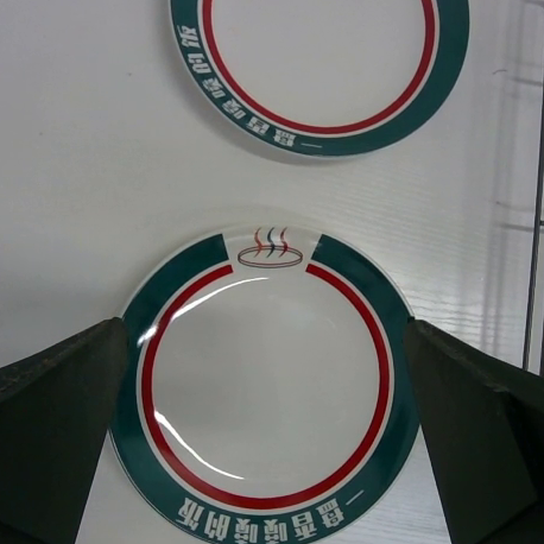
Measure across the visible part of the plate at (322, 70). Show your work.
Real span ~ 17.9 cm
Edge pixels: (189, 71), (459, 71)
Apparent span = 459 - 189 = 270 px
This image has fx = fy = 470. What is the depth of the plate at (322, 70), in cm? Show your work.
Depth = focal length * real span / apparent span = 470 * 17.9 / 270 = 31.2 cm
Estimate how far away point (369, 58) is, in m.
0.316
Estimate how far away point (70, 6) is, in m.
0.295
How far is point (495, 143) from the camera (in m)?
0.329
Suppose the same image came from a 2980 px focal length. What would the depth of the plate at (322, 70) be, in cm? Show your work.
Depth = focal length * real span / apparent span = 2980 * 17.9 / 270 = 197.6 cm
